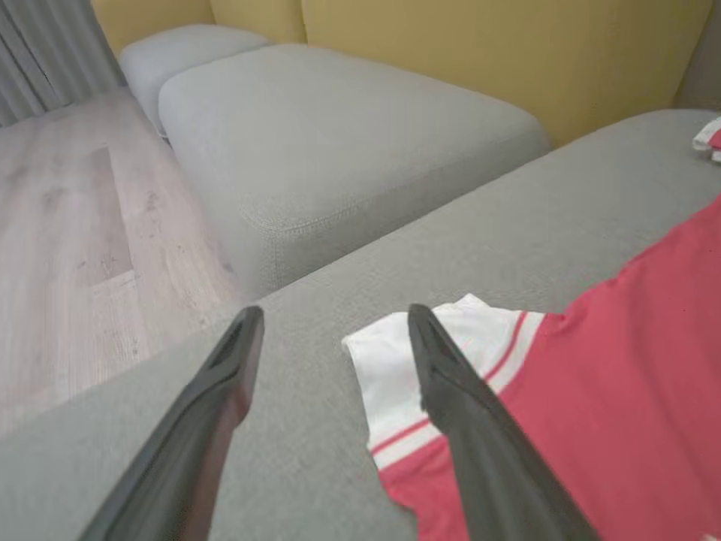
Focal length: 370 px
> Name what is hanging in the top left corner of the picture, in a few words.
A grey curtain
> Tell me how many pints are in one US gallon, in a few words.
Eight pints
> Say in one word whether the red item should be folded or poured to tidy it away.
Folded
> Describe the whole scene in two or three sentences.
A sofa with grey seat cushions and a yellow backrest stands on a pale wood-look floor, with grey curtain-like fabric in the far corner. A red garment with white trim lies on the seat. Two dark gripper fingers reach in from the bottom of the picture.
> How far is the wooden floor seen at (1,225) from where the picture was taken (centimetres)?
127.9 cm
